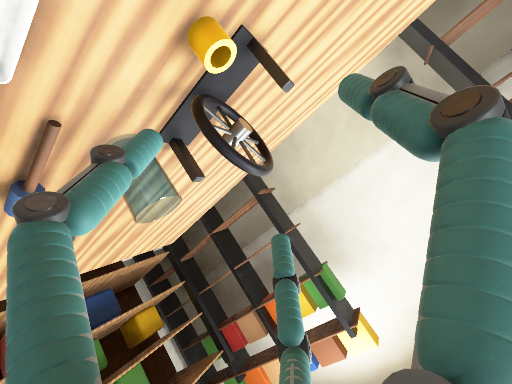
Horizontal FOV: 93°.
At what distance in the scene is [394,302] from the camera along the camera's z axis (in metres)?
2.742

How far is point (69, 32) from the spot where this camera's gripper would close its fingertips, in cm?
29.0

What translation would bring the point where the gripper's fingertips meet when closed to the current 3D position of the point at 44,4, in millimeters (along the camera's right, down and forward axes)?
(-215, -171, 78)

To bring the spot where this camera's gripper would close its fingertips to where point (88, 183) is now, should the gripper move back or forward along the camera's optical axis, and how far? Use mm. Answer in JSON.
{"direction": "back", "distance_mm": 70}

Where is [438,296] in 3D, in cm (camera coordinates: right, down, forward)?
(3.2, 1.9, 4.3)

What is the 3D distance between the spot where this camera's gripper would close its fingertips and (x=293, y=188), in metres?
3.026

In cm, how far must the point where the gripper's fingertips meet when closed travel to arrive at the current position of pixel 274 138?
75.2

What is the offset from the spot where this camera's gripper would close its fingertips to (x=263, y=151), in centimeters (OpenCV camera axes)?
(1.4, -7.0, 36.0)

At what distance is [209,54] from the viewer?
1.140 feet

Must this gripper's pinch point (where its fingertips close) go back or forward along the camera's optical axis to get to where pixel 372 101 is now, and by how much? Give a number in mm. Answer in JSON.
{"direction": "back", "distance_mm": 61}

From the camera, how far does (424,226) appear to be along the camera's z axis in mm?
2557

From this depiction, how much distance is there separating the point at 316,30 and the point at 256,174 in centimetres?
35.1

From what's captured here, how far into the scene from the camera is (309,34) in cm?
51.7

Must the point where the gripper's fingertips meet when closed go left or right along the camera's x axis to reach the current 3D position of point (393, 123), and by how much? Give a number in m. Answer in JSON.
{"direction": "right", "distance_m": 0.045}

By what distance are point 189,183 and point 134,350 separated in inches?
120.44

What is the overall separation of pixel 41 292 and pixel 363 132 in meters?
3.023

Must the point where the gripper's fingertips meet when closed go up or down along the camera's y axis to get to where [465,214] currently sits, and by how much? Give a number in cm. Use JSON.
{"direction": "down", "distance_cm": 2.2}

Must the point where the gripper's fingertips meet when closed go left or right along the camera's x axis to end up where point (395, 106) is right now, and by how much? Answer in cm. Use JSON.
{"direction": "right", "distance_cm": 4.6}

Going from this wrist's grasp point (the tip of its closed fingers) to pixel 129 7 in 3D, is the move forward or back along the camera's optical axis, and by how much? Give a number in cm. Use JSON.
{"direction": "forward", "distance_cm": 12.2}

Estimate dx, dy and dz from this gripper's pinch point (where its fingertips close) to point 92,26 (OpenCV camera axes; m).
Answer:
(-0.193, -0.175, 0.116)
